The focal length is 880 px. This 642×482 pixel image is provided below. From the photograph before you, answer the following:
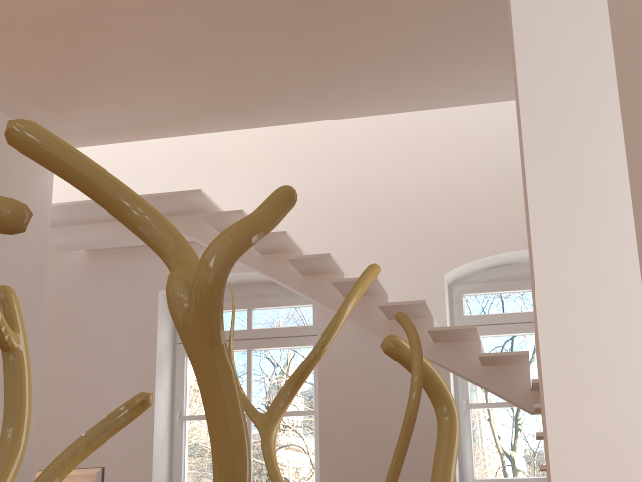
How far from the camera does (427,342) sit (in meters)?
5.86

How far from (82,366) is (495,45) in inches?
165

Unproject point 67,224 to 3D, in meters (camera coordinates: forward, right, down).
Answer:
(6.67, -1.91, -0.12)

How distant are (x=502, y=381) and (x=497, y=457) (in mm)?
2796

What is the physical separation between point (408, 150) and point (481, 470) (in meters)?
3.20

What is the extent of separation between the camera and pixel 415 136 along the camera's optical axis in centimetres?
701

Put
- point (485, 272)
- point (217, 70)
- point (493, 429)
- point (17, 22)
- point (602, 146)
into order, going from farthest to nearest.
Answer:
1. point (493, 429)
2. point (485, 272)
3. point (217, 70)
4. point (17, 22)
5. point (602, 146)

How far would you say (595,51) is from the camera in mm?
2687

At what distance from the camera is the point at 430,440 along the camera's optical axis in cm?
633

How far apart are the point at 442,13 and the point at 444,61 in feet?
1.72

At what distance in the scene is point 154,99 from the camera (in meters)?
5.51

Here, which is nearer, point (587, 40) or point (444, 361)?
point (587, 40)

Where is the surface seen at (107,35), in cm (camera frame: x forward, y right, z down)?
(476, -115, -110)

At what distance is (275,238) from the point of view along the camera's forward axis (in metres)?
5.91

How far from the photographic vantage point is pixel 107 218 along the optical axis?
6.55m

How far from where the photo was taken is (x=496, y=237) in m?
6.64

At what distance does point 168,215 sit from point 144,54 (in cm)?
177

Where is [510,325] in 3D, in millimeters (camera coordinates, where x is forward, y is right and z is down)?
(6757, 1452, 646)

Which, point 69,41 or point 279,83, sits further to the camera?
point 279,83

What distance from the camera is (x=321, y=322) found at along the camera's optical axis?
22.2ft

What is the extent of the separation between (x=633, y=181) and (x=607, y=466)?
6.95 feet

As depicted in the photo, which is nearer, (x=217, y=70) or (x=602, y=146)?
(x=602, y=146)

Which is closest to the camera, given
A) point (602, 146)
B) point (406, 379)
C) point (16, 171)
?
point (602, 146)
